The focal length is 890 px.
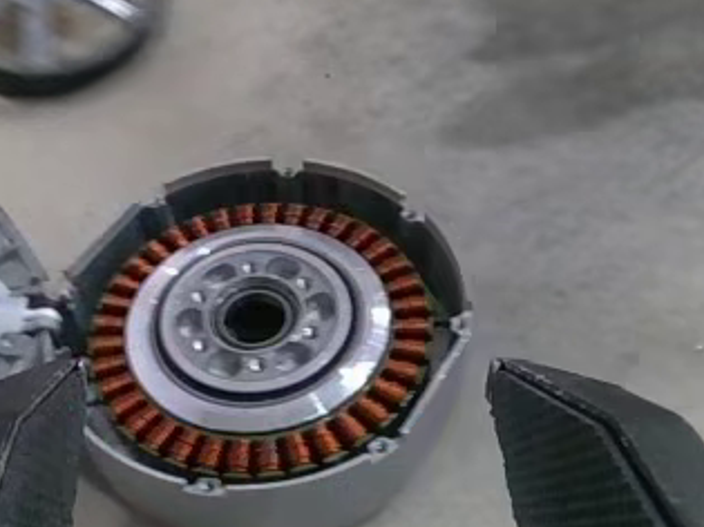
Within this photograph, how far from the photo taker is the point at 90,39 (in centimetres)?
29.3

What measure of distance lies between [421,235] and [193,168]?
0.291 ft

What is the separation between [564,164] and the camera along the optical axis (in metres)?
0.257

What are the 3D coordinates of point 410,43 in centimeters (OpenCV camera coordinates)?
(1.8, -7.1, 29.6)

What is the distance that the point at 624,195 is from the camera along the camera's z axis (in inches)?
9.80

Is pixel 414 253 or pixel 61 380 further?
pixel 414 253

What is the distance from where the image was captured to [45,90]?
11.39 inches

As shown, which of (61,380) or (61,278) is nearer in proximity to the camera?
(61,380)

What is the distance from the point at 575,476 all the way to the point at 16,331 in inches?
5.52

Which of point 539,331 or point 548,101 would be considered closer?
point 539,331

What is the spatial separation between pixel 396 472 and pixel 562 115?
0.136m

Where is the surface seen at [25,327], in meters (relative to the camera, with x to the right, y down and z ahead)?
(-0.073, 0.014, 0.188)

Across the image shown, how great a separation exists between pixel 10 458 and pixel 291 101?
0.219 meters

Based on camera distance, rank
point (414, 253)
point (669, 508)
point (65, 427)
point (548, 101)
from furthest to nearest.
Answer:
point (548, 101)
point (414, 253)
point (65, 427)
point (669, 508)

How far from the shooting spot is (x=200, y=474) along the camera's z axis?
17.1 centimetres

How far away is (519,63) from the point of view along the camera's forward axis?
11.28 inches

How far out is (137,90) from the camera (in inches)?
11.39

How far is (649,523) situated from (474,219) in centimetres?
17.7

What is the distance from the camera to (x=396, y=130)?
27.0 centimetres

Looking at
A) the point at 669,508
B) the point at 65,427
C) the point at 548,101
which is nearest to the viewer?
the point at 669,508

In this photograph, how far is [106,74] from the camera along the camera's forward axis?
296mm

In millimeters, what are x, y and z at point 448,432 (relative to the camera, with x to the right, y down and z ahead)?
(21, 38, 201)

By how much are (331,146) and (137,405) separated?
113 millimetres
